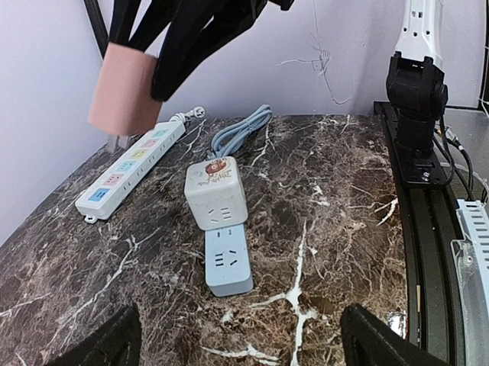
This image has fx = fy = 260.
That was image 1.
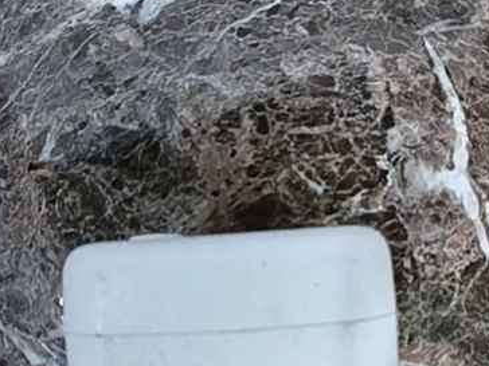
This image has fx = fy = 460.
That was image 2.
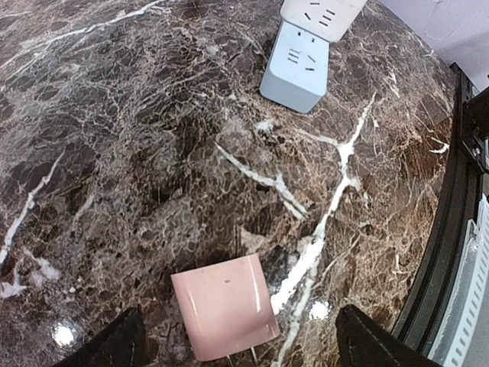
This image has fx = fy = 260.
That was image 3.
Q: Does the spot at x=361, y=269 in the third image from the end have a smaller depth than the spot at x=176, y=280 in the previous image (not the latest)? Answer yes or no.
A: No
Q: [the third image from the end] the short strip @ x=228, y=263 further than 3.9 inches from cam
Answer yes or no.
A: Yes
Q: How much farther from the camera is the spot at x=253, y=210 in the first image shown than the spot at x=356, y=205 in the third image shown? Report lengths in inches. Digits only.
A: 6.6
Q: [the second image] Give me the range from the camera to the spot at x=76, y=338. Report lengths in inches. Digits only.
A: 2.8
